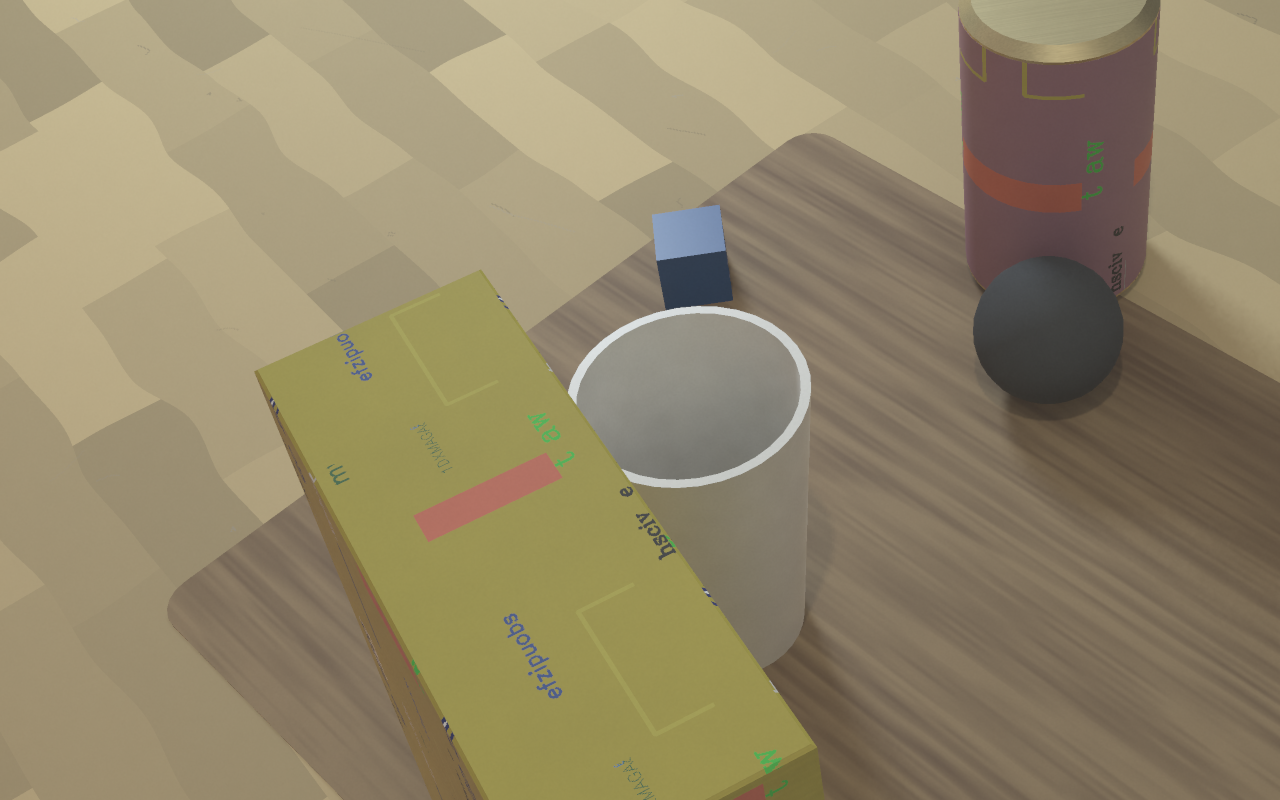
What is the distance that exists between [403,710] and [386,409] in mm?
101

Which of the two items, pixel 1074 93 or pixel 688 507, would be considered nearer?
pixel 688 507

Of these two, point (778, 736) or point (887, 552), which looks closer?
point (778, 736)

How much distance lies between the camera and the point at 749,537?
22.59 inches

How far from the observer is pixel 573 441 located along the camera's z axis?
0.415 m

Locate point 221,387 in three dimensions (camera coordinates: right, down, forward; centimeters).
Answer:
(-16.2, -0.5, 75.9)

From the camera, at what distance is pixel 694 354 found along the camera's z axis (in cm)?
60.5

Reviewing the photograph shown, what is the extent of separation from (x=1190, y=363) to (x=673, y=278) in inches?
7.49

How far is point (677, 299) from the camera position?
0.748 meters

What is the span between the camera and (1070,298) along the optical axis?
2.158 feet

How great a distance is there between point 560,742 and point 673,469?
274 millimetres

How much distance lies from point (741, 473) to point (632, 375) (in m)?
0.069

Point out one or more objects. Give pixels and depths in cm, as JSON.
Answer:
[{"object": "ball", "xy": [1048, 330], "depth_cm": 65.6}, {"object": "can", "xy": [1057, 132], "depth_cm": 65.5}]

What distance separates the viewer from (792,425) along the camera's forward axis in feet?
1.831

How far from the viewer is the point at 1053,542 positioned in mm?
651

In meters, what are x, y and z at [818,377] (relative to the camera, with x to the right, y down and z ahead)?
(0.065, -0.008, 0.717)

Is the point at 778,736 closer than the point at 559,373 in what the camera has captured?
Yes

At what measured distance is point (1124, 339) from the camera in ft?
2.322
